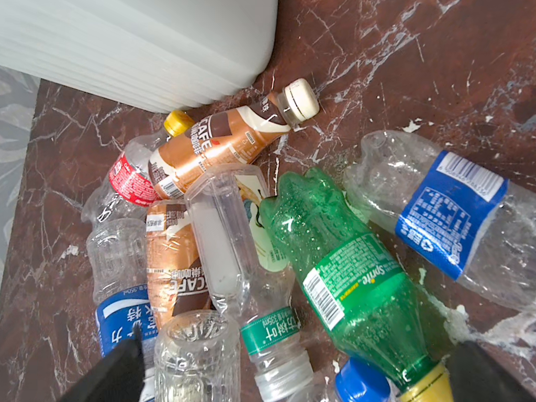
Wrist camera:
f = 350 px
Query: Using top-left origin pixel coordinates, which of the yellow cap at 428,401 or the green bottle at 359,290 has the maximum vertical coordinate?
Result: The yellow cap.
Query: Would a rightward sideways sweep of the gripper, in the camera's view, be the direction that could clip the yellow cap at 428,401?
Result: Yes.
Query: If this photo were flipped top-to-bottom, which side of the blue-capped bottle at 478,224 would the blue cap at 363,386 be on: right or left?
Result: Left.
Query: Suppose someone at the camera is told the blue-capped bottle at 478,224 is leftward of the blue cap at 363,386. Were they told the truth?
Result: No.
